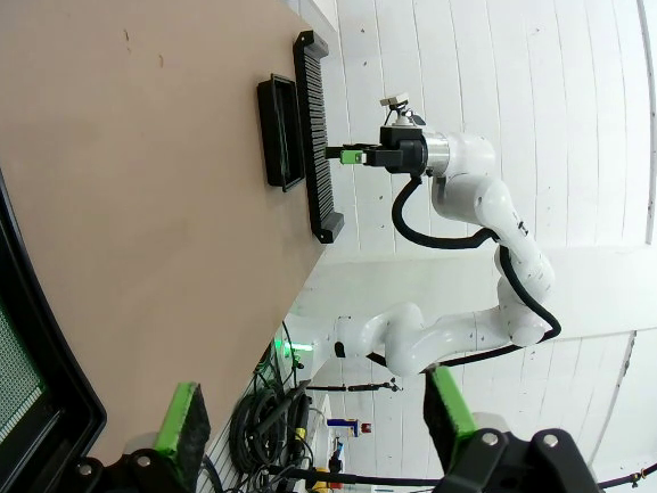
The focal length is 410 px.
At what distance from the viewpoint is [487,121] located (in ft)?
6.267

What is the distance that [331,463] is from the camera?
3.887 feet

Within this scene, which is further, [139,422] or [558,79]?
[558,79]

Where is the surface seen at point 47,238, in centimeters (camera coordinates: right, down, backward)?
(-17.8, -0.6, -21.9)

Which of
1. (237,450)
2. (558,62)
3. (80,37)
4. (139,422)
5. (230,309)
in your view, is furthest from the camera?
(558,62)

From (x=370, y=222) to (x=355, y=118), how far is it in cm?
54.1

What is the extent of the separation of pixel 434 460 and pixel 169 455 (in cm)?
293.7

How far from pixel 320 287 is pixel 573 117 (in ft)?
5.456

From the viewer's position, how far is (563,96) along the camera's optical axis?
1804 mm

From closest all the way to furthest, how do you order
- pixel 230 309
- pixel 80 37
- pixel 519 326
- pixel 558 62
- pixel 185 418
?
pixel 185 418
pixel 80 37
pixel 230 309
pixel 519 326
pixel 558 62

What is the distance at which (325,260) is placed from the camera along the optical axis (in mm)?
2225

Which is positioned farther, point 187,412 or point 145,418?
point 145,418

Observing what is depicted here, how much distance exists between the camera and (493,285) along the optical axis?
2.096m

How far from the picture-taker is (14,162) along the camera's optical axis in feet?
0.625

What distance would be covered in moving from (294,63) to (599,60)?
6.087 ft

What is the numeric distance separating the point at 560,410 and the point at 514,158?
1649 millimetres

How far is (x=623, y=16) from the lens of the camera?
1.587 metres

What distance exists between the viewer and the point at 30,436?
182 millimetres

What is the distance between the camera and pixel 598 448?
7.626ft

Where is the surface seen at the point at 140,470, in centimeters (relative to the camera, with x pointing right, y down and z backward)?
(-4.7, 5.6, -8.5)

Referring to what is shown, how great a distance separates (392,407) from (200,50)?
95.55 inches

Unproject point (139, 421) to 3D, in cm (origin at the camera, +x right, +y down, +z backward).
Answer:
(-15.8, 14.5, -29.7)

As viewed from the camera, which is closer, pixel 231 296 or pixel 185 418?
pixel 185 418
